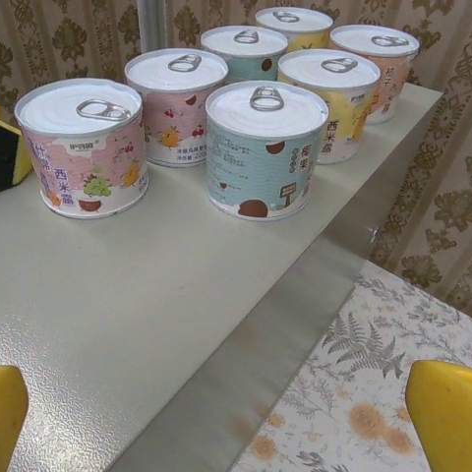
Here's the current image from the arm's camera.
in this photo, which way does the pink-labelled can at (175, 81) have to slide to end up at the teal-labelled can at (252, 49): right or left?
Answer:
Right.
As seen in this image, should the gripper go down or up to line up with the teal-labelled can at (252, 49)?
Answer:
Up.
